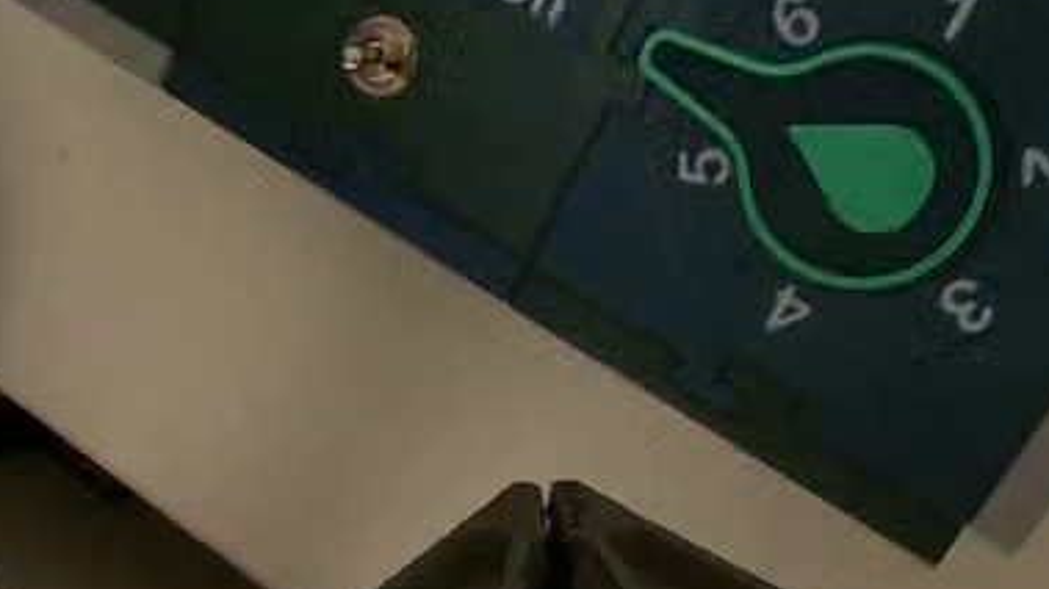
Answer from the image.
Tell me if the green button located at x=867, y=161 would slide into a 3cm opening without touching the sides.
Yes.
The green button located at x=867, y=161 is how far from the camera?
About 19.8cm.
